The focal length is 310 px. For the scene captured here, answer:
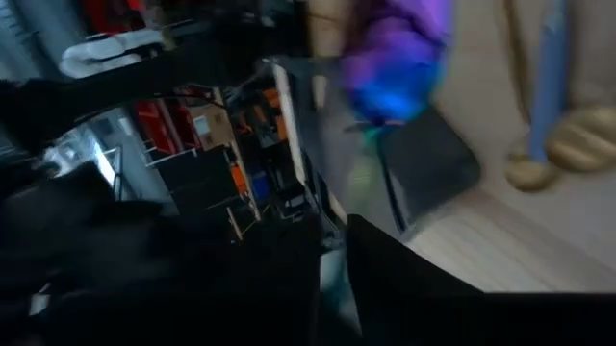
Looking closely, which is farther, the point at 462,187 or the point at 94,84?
the point at 94,84

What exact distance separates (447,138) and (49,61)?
4.464m

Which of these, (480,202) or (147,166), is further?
(147,166)

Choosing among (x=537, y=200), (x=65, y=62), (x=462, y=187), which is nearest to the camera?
(x=537, y=200)

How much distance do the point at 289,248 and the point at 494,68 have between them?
214 millimetres

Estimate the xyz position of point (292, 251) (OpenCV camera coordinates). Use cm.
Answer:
(-0.4, 1.8, 7.5)

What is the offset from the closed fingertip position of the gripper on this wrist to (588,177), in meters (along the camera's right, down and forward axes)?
(0.158, -0.018, 0.077)

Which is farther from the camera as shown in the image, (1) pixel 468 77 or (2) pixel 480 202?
(2) pixel 480 202

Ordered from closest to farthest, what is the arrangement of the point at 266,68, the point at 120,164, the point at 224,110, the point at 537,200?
the point at 537,200 < the point at 266,68 < the point at 224,110 < the point at 120,164

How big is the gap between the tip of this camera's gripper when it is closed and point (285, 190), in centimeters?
283.5

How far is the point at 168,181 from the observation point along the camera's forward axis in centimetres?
415.7

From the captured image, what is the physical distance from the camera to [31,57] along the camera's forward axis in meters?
3.338

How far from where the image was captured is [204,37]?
412 mm

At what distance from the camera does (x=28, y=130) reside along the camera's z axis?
0.371m

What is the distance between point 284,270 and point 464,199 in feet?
0.889

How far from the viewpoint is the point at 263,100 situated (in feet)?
8.330

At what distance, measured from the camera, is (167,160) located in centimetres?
404.6

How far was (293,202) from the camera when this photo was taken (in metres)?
3.026

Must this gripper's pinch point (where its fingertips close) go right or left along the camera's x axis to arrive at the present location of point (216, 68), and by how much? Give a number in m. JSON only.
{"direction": "left", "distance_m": 0.139}

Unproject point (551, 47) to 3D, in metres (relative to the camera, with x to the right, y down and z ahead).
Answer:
(0.135, -0.072, 0.172)

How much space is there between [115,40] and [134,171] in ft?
8.647

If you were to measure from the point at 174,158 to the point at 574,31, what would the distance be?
14.211 feet

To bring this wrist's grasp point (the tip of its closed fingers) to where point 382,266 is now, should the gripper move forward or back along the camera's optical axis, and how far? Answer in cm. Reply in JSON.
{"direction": "back", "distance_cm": 4.1}

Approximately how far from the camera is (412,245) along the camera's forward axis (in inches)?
16.25

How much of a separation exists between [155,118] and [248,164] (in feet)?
4.988

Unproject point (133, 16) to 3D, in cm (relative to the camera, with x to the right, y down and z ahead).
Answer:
(-147.9, -133.4, 258.2)

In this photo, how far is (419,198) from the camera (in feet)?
0.850
